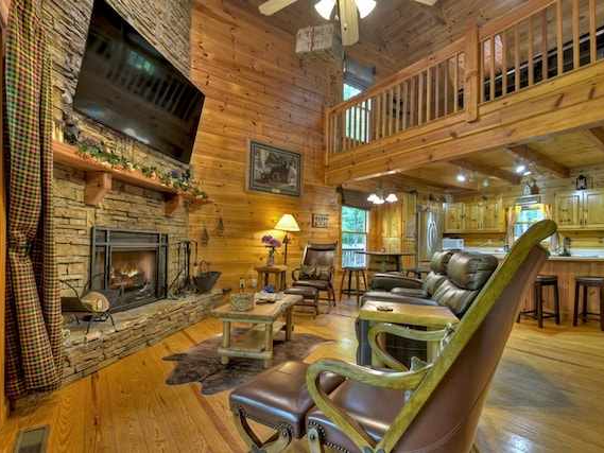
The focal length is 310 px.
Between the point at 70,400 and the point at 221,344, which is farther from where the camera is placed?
the point at 221,344

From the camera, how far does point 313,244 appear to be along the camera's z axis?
513 centimetres

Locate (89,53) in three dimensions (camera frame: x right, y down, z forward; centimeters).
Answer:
(-182, -148, 267)

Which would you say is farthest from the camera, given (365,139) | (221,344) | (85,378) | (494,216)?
(494,216)

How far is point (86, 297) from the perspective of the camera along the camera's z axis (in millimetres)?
2477

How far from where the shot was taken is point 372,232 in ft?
21.8

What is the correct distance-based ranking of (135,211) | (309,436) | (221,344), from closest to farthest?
(309,436), (221,344), (135,211)

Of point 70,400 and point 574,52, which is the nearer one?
point 70,400

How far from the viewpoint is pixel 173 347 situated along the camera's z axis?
2926 millimetres

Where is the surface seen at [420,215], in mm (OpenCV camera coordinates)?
(2737, -243, 7034)

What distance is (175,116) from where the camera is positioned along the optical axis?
382cm

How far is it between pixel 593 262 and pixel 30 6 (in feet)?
19.5

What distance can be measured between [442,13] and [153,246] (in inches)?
256

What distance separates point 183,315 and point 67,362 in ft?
4.57

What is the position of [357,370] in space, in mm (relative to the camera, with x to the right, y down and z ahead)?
(170, 443, 942)

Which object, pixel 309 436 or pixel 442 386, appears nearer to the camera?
pixel 442 386

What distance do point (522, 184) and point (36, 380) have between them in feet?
26.5

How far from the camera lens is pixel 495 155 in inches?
199

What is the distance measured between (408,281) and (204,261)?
2870 millimetres

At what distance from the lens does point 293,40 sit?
557cm

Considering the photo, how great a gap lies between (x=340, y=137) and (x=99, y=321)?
462 centimetres

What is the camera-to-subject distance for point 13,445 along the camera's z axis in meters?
1.53

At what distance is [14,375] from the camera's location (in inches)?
68.4
